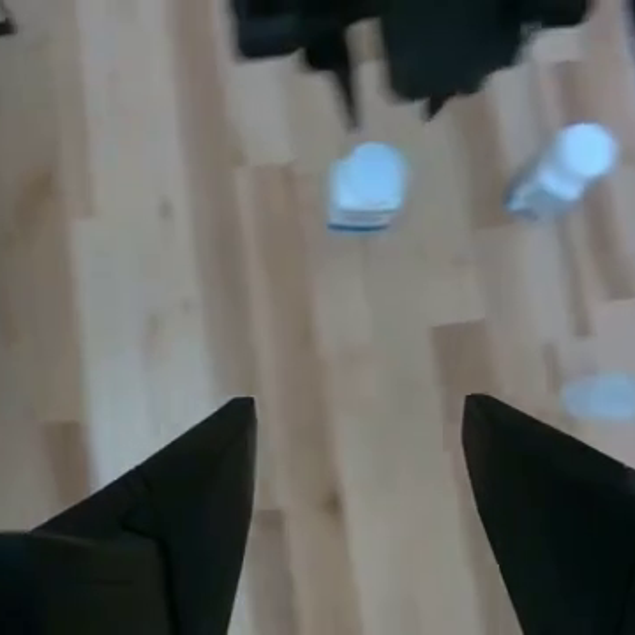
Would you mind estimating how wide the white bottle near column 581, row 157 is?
4.2 cm
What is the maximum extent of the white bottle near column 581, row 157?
8.6 cm
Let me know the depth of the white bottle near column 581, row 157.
38.9 cm
